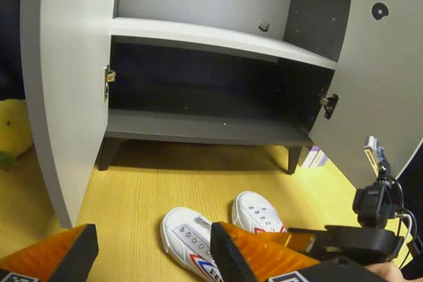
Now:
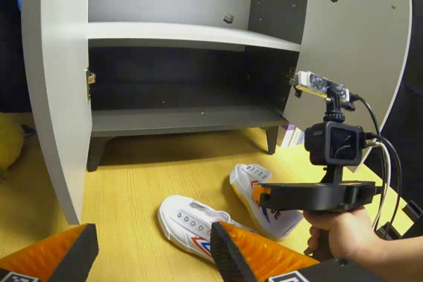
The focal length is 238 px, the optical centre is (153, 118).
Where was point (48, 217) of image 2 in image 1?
[48, 212]
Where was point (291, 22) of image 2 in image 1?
[329, 37]
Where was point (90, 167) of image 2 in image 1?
[100, 166]
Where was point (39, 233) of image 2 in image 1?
[38, 228]
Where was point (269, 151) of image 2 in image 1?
[289, 170]
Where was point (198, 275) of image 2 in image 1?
out of view
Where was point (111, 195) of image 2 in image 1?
[117, 198]
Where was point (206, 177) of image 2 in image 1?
[218, 191]
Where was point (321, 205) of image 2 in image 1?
moved
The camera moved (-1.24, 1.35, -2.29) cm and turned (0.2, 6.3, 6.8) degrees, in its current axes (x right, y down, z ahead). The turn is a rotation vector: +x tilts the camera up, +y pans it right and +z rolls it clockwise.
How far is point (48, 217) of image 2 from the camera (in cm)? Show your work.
In image 1: (48, 212)
Lens distortion: too large to triangulate
Depth by eye ≈ 37.9 cm
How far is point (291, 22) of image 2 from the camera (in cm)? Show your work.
In image 1: (329, 37)
Lens distortion: too large to triangulate
Depth by eye ≈ 47.4 cm
